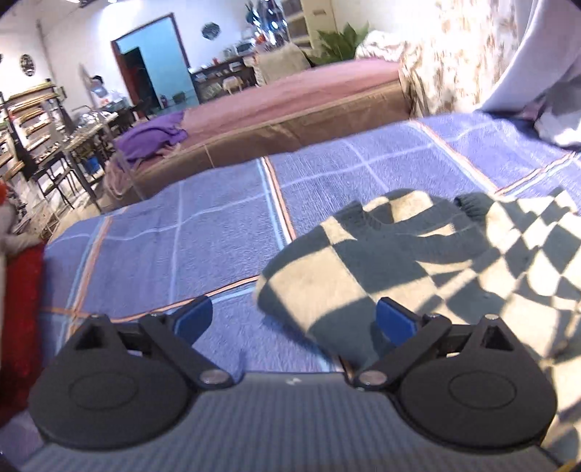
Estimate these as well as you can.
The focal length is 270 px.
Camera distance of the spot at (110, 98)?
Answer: About 3.404 metres.
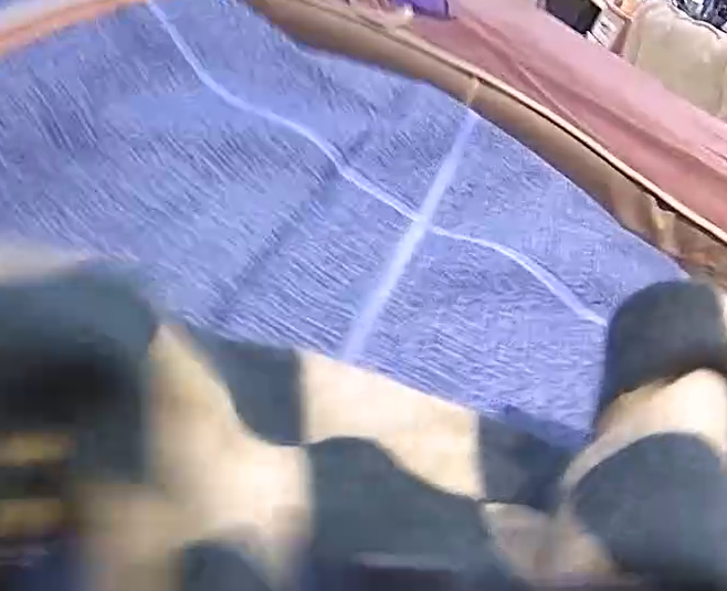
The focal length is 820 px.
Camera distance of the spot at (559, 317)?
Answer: About 0.335 metres.
